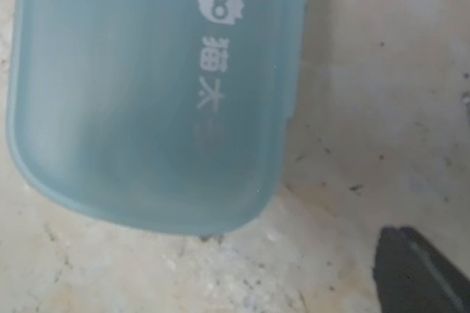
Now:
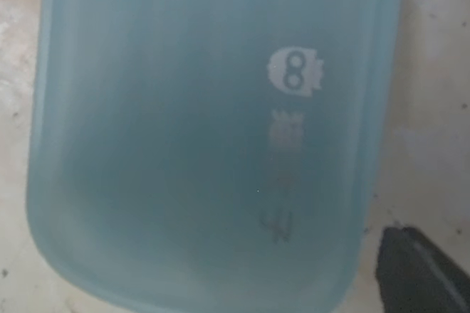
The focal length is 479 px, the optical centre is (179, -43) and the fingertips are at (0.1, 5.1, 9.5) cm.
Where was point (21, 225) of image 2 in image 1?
[6, 158]
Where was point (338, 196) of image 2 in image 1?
[260, 113]
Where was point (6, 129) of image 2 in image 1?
out of view
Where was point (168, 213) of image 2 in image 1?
[126, 139]
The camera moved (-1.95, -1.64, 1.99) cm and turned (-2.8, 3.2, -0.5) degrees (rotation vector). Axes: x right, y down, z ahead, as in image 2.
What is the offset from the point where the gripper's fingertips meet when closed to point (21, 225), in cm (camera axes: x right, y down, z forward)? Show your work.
Match in image 1: (6, 158)
Lens distortion: small
Without the rotation = (6, 158) rotated by (2.8, -3.2, 0.5) degrees = (-23, 133)
Parallax in y = 133 - 225 = -92 px
Pixels from centre = 133 - (-43) = 176 px
Depth = (focal length · move down - pixels from centre · move ahead) / parallax = (479 · (-1.64) - 176 · 1.99) / (-92) = (-785.56 - 350.24) / (-92) = -1135.8 / (-92) = 12.3 cm
Right of the camera ≈ -4.1 cm
Down from the camera ≈ 6.4 cm
Offset = (right, down, depth) - fingertips = (-4.1, 6.4, 12.3) - (0.1, 5.1, 9.5) = (-4.2, 1.3, 2.8) cm
If I closed now, would that point be between the fingertips? no
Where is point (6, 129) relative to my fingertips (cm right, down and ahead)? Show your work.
Match in image 1: out of view, so can't triangulate
Estimated depth ≈ 12.6 cm
Right of the camera ≈ -4.5 cm
Down from the camera ≈ 4.2 cm
Offset = (right, down, depth) - fingertips = (-4.5, 4.2, 12.6) - (0.1, 5.1, 9.5) = (-4.6, -0.9, 3.1) cm
If I closed now, would that point be between the fingertips? no
